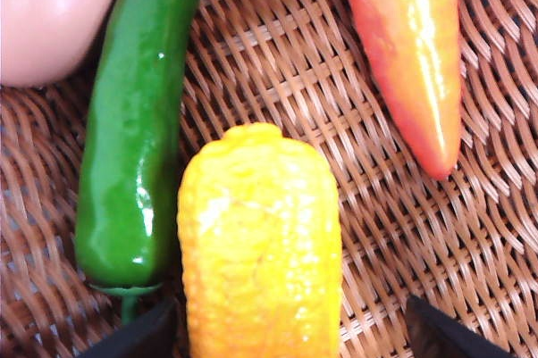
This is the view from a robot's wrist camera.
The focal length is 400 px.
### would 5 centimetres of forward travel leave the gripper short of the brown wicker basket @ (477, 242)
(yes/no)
No

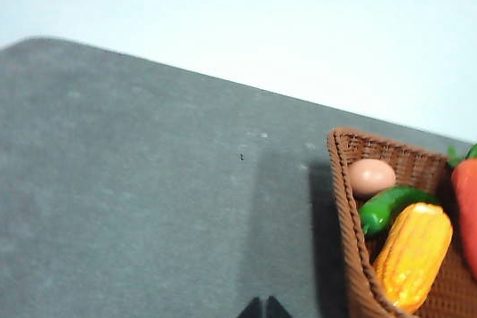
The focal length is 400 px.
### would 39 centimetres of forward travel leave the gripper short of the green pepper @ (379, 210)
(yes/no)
No

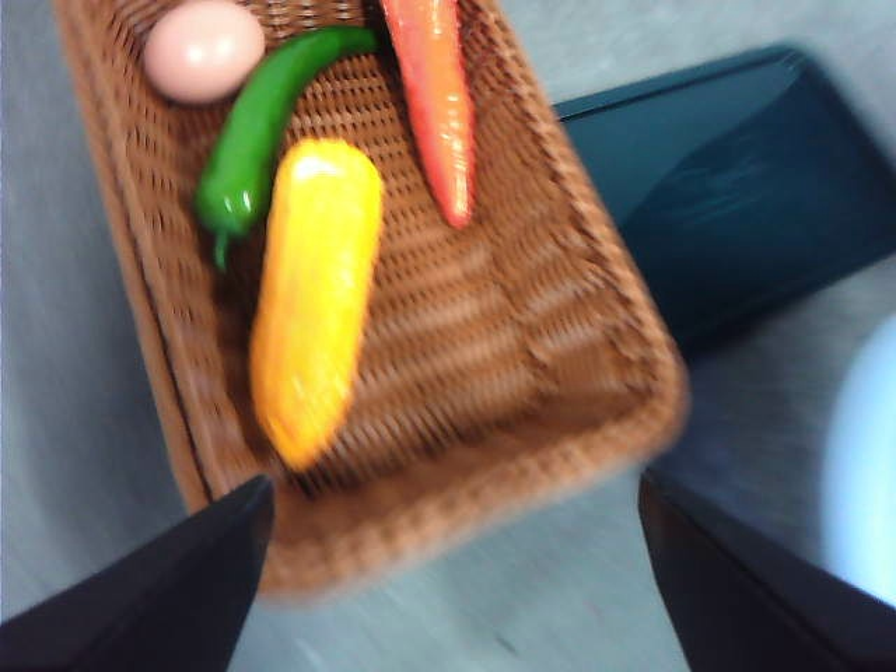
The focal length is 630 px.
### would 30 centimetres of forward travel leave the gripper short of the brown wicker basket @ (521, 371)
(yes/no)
No

